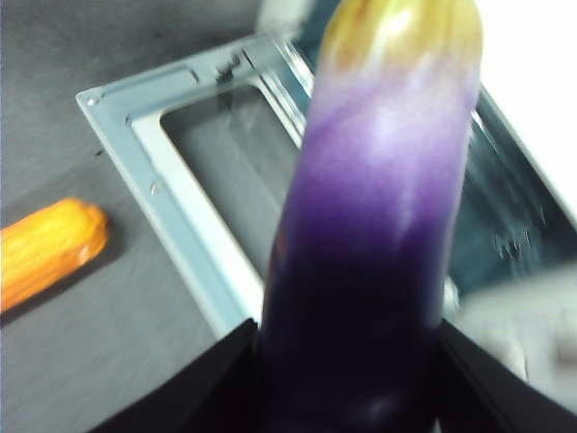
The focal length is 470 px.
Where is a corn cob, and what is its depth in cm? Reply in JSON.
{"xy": [47, 246], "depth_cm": 29.3}
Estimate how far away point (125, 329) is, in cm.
33.1
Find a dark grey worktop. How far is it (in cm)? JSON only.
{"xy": [105, 377], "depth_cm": 31.8}
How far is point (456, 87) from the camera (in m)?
0.089
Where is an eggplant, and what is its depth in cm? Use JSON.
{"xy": [378, 232], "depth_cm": 8.3}
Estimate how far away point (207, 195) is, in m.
0.385
